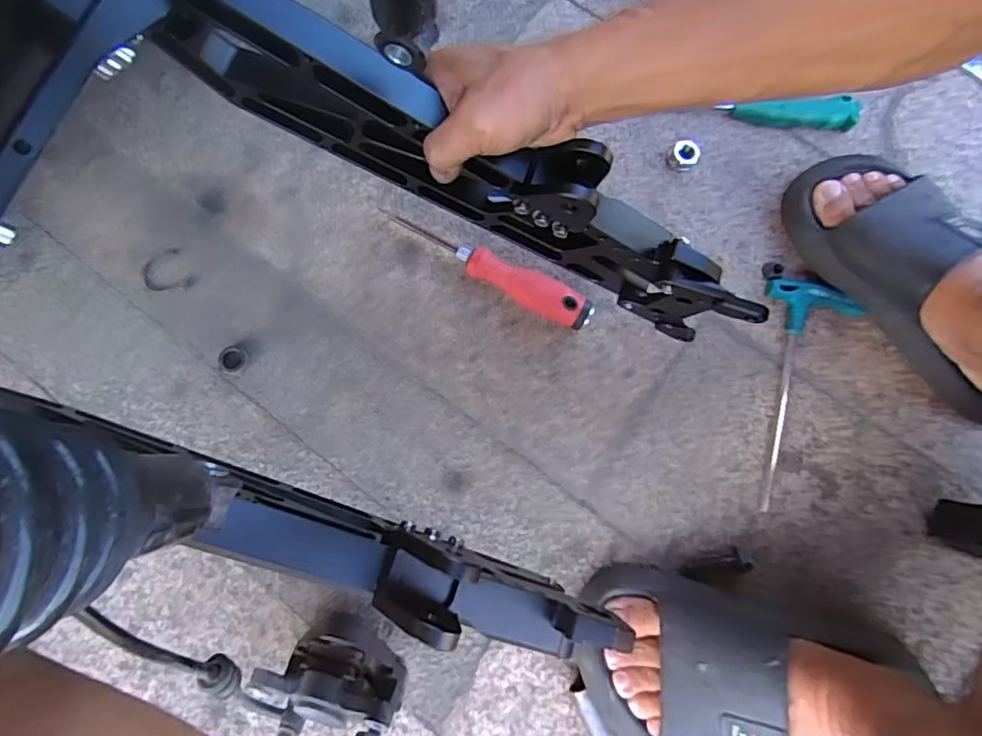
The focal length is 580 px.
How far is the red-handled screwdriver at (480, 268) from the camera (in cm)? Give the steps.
Edges: (389, 218), (589, 319)
Physical span across the view ~ 19.5 cm
Apparent span = sqrt((589 - 389)**2 + (319 - 218)**2) = 224 px
Distance from the camera = focal length * physical span / apparent span = 580 * 19.5 / 224 = 50.5 cm
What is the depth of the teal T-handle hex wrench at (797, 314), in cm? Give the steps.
Edges: (771, 263), (767, 514)
Physical span across the view ~ 21.1 cm
Apparent span = sqrt((771 - 767)**2 + (514 - 263)**2) = 251 px
Distance from the camera = focal length * physical span / apparent span = 580 * 21.1 / 251 = 48.8 cm
